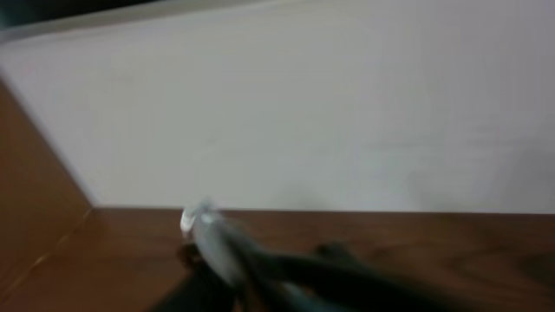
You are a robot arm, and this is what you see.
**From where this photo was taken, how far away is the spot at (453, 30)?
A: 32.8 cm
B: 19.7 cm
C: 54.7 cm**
A

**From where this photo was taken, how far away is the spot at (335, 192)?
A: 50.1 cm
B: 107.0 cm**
A

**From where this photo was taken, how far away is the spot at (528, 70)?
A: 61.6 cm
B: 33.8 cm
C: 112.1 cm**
B

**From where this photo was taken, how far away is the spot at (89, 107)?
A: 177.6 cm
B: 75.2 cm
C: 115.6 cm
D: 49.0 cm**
D

